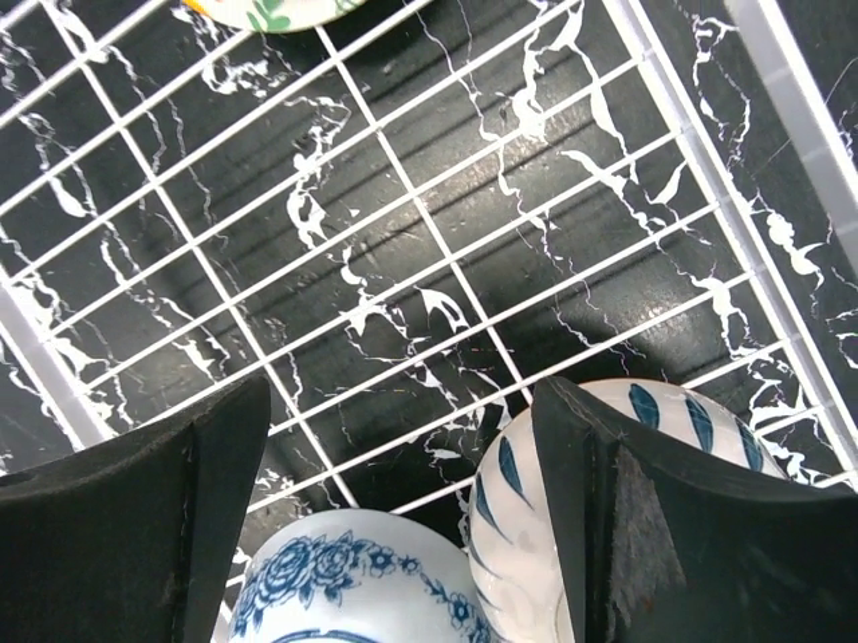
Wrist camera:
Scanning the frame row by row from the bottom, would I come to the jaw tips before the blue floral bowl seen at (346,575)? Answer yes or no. no
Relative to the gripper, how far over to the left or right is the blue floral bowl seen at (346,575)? left by 22 mm
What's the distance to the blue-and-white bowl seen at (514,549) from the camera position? 162 mm
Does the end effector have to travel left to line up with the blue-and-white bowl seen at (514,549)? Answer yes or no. no
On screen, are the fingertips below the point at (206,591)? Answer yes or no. no
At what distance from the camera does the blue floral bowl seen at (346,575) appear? 184 mm
